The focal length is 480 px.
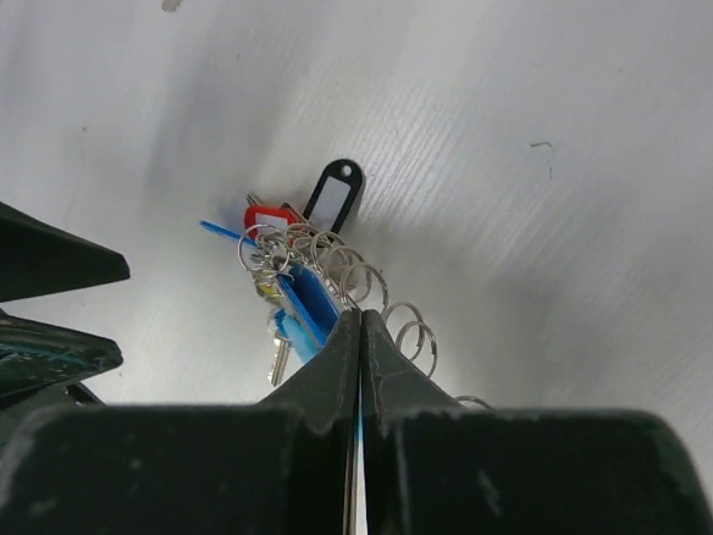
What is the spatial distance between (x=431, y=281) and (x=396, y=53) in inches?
4.38

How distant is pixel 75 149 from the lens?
320 mm

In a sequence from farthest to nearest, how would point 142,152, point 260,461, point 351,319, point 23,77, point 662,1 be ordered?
point 23,77, point 142,152, point 662,1, point 351,319, point 260,461

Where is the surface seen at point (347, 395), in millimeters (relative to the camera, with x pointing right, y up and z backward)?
(-2, -22, -83)

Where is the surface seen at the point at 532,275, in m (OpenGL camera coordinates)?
(0.082, -0.004, -0.219)

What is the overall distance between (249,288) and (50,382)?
0.113 meters

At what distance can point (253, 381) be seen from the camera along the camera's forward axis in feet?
0.971

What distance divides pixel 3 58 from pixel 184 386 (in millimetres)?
259

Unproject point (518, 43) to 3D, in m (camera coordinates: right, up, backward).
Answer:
(0.070, 0.097, -0.204)

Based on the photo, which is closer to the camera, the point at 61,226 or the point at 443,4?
the point at 443,4

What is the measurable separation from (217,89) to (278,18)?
5.2 centimetres

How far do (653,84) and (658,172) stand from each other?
35mm

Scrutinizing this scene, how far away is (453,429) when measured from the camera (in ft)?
0.107

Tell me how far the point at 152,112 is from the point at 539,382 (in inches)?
10.47

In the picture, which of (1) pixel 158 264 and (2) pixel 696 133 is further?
(1) pixel 158 264

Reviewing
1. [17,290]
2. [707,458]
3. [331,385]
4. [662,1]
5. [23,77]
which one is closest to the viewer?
[331,385]

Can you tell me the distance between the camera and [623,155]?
19.5 cm

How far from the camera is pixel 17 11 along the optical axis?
318 mm

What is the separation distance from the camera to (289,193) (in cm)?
26.1

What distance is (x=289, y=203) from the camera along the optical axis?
0.262 m

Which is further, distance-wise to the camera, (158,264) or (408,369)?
(158,264)

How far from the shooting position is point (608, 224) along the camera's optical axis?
202 millimetres

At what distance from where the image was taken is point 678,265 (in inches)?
7.67
